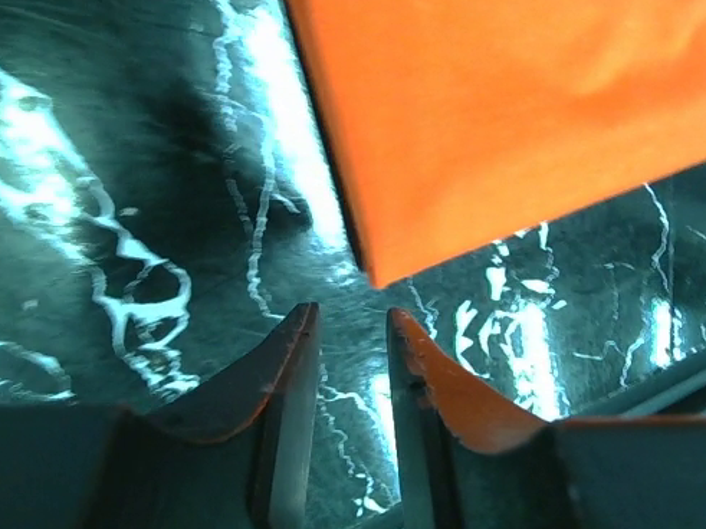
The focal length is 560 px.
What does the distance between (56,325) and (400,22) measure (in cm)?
13.4

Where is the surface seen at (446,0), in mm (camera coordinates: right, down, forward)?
(26, -74, 155)

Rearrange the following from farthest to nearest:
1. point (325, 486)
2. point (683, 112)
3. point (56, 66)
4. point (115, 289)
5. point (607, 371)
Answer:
point (607, 371) → point (325, 486) → point (683, 112) → point (115, 289) → point (56, 66)

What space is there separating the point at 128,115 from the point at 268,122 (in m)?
0.039

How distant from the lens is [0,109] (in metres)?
0.143

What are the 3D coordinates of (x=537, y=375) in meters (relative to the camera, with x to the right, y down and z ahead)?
(0.080, 0.049, 0.245)

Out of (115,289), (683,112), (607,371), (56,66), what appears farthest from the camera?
(607,371)

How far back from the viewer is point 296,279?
0.189 m

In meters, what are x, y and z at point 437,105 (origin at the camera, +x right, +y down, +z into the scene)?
(0.025, -0.047, 0.166)

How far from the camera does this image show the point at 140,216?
165 mm

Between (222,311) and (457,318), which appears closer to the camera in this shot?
(222,311)

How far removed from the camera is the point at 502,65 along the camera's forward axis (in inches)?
6.58

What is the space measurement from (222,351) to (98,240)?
0.054 metres

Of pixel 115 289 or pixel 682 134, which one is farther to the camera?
pixel 682 134

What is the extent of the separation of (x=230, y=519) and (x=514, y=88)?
5.95 inches

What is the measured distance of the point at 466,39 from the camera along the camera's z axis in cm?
16.1

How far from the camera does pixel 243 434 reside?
63 mm

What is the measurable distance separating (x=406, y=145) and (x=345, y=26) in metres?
0.038

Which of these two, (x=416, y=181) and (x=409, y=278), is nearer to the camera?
(x=416, y=181)

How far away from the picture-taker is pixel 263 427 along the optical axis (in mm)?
75

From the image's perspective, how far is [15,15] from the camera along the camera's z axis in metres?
0.136

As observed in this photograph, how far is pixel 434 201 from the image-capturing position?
0.179 metres

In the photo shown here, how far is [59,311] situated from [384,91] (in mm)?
116
